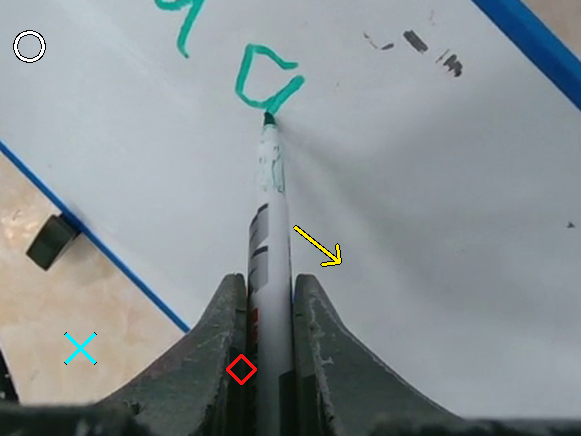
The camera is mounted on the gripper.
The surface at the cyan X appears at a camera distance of 31.3 centimeters.
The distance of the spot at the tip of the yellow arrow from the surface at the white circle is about 13.8 centimeters.
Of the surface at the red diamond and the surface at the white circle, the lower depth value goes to the surface at the red diamond.
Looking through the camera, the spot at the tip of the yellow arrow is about 20.1 centimeters away.
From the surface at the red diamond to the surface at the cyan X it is 25.1 centimeters.
